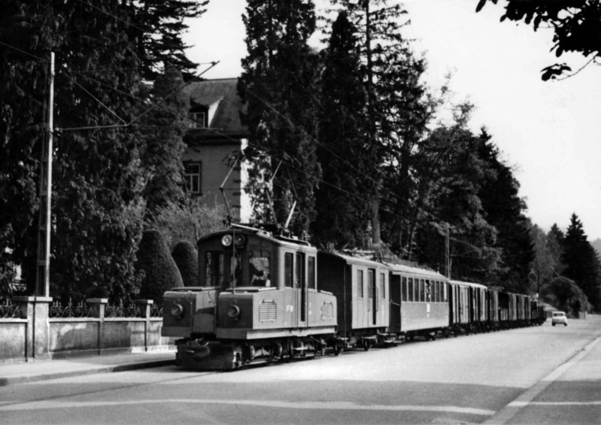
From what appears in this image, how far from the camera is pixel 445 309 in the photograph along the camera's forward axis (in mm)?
43250

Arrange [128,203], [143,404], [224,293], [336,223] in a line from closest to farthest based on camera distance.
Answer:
[143,404]
[224,293]
[128,203]
[336,223]

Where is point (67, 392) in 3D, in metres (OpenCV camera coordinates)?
(-3.74, 2.89, 15.23)

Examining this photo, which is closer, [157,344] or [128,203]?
[157,344]

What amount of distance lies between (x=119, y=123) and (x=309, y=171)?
15.7 metres

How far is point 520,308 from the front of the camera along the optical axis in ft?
247

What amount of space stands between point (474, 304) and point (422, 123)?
12470mm

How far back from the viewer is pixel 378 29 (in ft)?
182

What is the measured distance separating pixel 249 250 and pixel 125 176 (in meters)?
11.7

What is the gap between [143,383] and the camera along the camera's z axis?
1694cm

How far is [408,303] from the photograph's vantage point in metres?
35.5

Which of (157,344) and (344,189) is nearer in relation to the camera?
(157,344)

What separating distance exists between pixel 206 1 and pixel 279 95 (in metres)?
9.71

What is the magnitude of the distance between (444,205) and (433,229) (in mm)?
4333

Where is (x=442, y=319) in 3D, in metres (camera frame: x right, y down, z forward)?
(6.33, 4.77, 42.25)

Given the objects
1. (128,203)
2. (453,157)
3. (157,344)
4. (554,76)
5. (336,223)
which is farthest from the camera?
(453,157)

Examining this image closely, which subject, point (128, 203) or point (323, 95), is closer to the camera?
point (128, 203)

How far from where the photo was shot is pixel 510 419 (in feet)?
38.8

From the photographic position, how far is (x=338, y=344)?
89.4 ft

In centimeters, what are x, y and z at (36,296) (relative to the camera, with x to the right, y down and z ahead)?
(-610, 194, 2184)

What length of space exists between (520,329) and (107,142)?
4448cm

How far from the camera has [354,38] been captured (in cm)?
5553

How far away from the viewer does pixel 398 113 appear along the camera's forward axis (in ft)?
192
